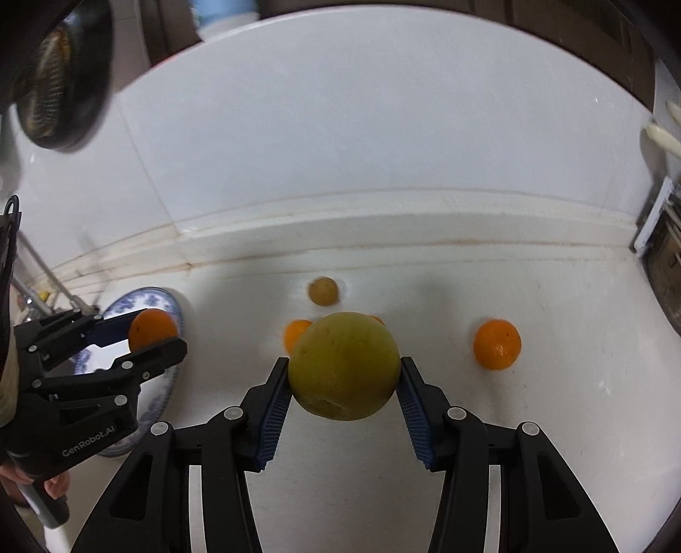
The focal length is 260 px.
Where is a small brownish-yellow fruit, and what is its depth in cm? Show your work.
Position in the image: (322, 290)
Edges: (308, 291), (338, 291)
Apparent span = 338 - 308 = 30 px
True span ~ 2.6 cm
Distance from the camera = focal length * true span / apparent span = 260 * 2.6 / 30 = 22.5 cm
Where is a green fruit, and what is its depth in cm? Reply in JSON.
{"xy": [344, 365], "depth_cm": 9.0}
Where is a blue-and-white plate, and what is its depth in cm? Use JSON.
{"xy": [154, 394], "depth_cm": 18.1}
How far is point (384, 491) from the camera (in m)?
0.135
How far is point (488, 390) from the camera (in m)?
0.170
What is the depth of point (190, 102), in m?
0.157
